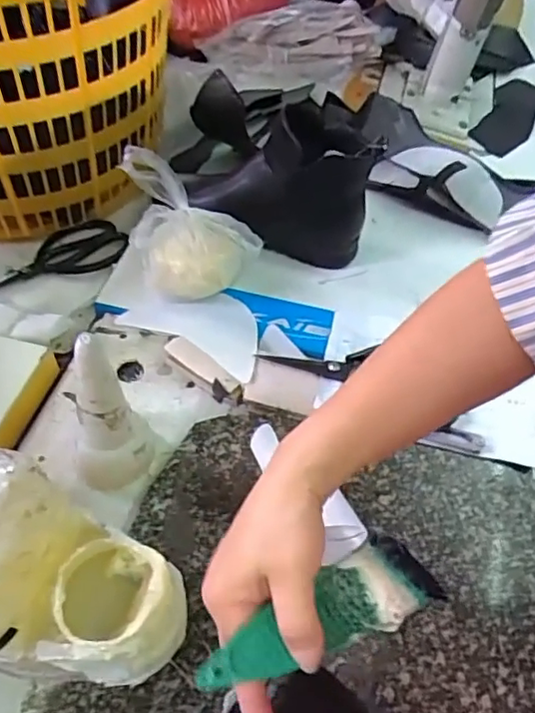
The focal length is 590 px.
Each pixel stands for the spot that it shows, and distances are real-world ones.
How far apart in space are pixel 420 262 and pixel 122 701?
20.84 inches

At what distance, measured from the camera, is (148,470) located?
0.503 m

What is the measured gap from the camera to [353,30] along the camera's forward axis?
35.51 inches

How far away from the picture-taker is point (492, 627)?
41.7 centimetres

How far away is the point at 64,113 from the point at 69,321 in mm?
209

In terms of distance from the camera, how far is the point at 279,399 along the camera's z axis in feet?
1.764

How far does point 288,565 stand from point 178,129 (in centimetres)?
64.7

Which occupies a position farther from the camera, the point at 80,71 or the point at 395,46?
the point at 395,46

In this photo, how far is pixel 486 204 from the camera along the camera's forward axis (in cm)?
71.1

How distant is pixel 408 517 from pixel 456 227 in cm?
39.8

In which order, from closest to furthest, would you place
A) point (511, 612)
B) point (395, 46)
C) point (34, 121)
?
point (511, 612) → point (34, 121) → point (395, 46)

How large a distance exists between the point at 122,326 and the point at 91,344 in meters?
0.214

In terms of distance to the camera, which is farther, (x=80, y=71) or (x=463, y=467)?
(x=80, y=71)

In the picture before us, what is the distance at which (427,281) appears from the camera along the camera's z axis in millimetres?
667

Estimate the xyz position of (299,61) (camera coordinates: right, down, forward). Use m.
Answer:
(0.051, -0.463, 0.941)

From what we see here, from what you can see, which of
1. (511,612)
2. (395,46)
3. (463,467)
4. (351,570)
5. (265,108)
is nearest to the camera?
(351,570)

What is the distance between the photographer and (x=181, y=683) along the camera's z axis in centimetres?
38.3

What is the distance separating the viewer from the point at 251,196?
62.4 centimetres

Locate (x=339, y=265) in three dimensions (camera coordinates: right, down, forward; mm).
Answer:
(82, -103, 671)

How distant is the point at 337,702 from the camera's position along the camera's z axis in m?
0.335

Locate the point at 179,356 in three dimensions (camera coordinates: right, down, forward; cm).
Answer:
(-8.4, 0.0, 56.3)

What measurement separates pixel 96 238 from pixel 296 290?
25.5 centimetres
